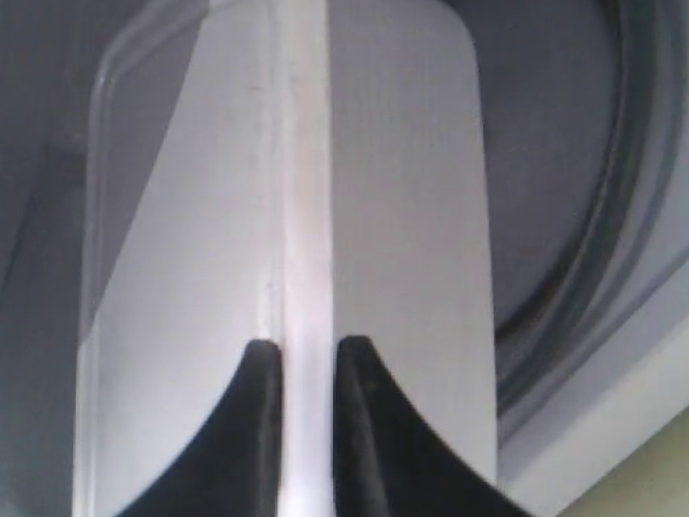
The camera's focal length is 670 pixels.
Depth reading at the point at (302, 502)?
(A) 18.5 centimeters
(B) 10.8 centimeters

B

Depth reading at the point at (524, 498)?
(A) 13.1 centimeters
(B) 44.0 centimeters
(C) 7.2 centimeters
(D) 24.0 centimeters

D

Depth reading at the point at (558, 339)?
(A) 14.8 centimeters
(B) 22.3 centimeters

B

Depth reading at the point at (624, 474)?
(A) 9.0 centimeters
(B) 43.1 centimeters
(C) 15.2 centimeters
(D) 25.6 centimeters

D

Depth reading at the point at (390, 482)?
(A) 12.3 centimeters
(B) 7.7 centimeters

B

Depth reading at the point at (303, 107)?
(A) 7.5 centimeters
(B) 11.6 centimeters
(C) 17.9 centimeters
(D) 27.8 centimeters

B

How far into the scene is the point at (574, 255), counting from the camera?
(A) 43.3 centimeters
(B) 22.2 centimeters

B

